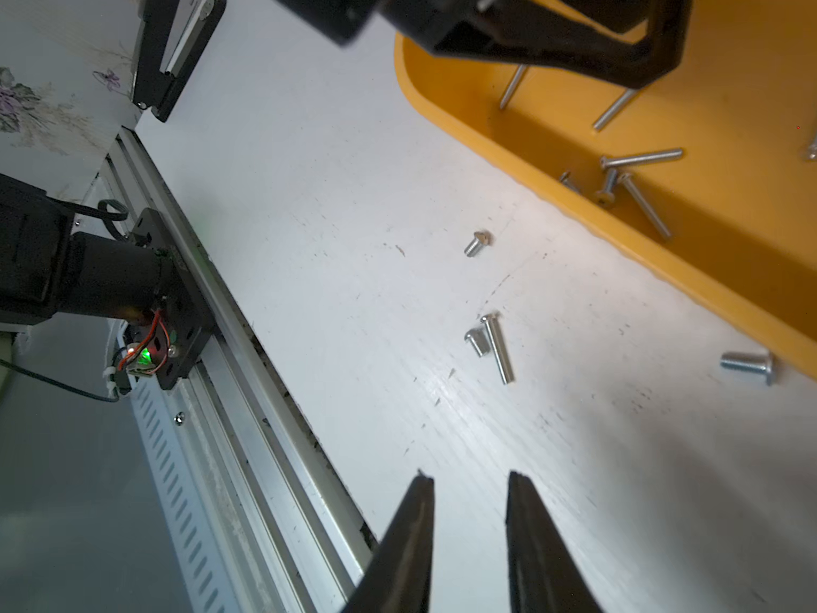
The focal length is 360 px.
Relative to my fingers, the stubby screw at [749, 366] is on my right.
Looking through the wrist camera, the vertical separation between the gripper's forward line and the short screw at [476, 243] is 2 centimetres up.
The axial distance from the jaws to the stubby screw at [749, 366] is 4 centimetres.
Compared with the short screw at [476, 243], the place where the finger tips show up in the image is lower.
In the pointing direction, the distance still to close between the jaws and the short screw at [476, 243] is 12 centimetres.
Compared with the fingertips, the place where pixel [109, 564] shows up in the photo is lower.
